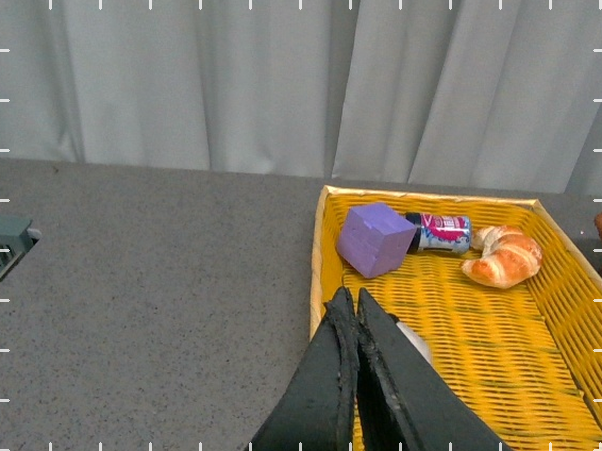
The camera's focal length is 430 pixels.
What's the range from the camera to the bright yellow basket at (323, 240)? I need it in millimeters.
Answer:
464 mm.
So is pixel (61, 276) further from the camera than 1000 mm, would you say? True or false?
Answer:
False.
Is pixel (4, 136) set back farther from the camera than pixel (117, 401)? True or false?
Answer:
True.
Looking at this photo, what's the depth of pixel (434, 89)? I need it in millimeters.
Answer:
615 mm.
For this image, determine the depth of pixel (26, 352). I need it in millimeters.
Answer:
393 mm.
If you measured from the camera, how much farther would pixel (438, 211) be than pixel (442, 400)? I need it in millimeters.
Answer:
482 mm.
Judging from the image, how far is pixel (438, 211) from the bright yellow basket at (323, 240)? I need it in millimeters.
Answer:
178 mm.
